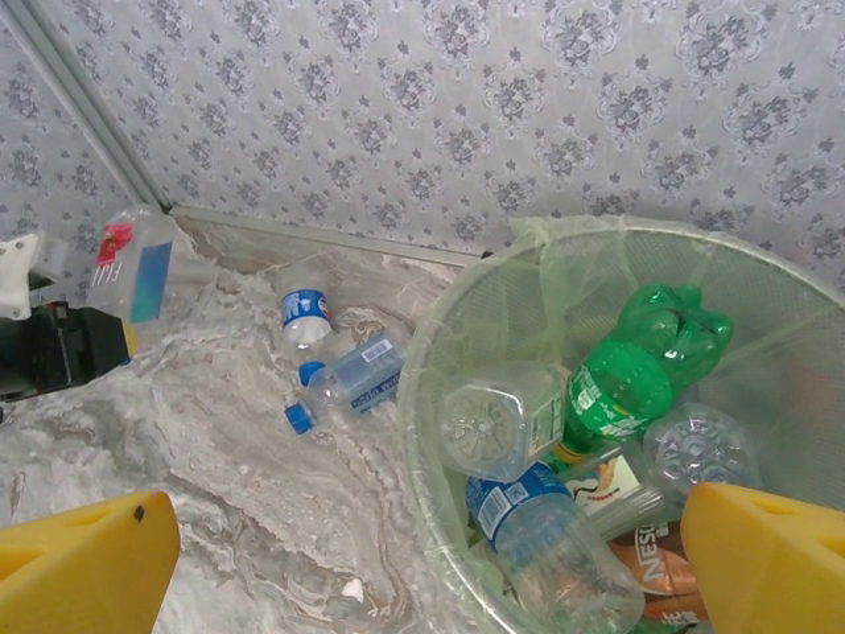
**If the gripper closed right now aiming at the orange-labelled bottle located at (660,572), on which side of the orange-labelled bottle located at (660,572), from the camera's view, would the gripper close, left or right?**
Left

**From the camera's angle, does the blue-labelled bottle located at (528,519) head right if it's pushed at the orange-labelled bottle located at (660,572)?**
Yes

